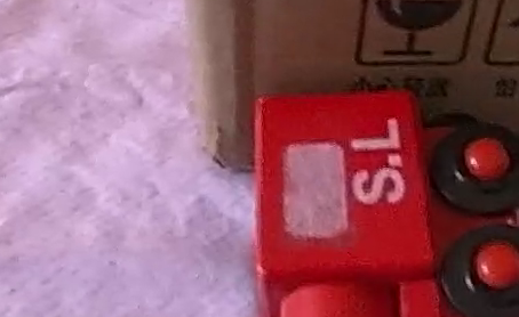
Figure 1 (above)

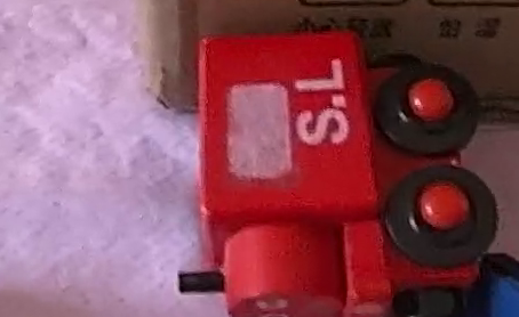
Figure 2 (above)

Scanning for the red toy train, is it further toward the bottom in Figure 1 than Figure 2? Yes.
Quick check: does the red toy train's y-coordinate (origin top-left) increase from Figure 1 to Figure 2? No.
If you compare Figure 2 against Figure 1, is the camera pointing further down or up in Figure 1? Up.
